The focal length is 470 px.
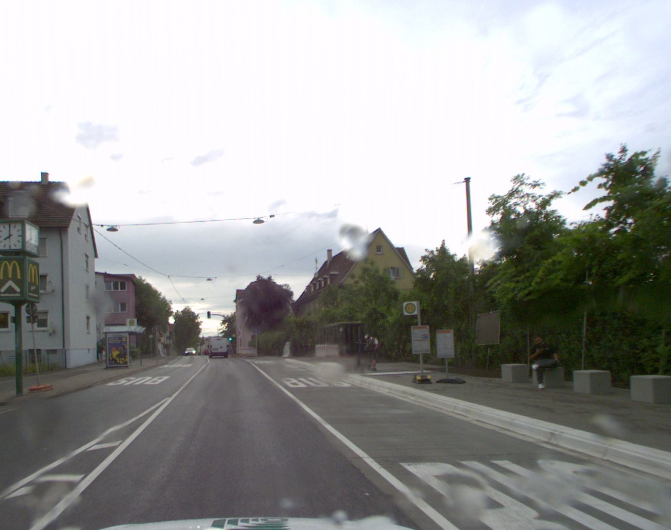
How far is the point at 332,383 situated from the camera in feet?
55.4

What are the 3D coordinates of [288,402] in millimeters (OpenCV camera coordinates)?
(-1233, 3446, 11582)

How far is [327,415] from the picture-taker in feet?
31.5

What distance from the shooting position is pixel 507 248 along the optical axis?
17458mm

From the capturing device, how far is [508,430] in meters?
8.24

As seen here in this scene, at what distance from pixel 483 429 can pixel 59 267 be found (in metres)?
31.5

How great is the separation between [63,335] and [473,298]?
2631 centimetres

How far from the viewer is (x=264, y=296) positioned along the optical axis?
66.2 meters

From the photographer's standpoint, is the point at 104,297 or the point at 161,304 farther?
the point at 161,304

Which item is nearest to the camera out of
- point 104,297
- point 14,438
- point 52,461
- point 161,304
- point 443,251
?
point 52,461

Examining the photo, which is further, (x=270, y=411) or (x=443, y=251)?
(x=443, y=251)

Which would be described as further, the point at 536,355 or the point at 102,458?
the point at 536,355

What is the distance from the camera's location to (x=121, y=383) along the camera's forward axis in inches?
691

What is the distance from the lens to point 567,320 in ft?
51.4

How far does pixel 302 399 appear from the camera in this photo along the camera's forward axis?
478 inches

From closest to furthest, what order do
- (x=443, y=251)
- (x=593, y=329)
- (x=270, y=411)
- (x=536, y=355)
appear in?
(x=270, y=411) < (x=536, y=355) < (x=593, y=329) < (x=443, y=251)

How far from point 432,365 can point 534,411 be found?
45.5 ft

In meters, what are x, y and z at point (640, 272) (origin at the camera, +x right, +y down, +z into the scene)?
(7.75, 0.37, 14.32)

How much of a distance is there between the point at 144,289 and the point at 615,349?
59.4 meters

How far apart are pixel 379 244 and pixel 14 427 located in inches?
1958

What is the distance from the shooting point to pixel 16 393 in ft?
45.6

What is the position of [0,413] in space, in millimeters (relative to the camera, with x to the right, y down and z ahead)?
(-8211, 3506, 9818)

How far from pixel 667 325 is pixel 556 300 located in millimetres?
4226
